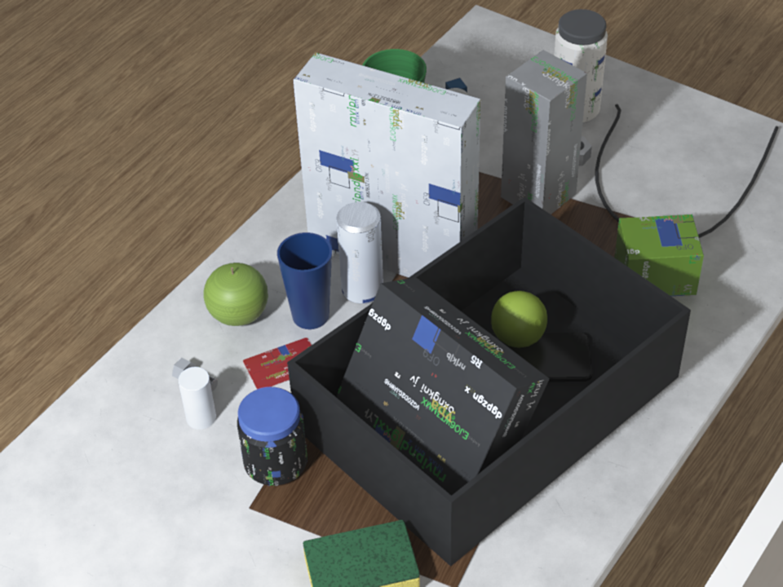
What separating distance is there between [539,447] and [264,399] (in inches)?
12.06

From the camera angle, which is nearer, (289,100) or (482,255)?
(482,255)

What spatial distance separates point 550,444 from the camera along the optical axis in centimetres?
159.8

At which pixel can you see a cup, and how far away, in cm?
[307,277], 174.7 cm

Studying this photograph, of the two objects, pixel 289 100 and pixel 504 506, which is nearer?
pixel 504 506

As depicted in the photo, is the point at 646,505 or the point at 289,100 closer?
the point at 646,505

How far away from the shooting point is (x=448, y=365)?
5.182ft

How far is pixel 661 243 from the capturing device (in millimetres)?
1810

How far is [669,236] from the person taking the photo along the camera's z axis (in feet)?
5.966

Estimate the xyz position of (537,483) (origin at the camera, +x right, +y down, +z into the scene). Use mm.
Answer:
(161, 211, 1632)

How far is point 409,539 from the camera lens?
1578 mm

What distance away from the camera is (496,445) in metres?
1.565

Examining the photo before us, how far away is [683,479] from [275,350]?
95.0cm

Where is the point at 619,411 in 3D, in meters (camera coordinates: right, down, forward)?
(0.261, 0.135, 1.686)

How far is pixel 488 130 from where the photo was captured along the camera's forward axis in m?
2.073

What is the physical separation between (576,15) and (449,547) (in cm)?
80.1

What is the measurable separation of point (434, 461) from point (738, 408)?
1.113m

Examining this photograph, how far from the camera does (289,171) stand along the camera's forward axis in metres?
3.014
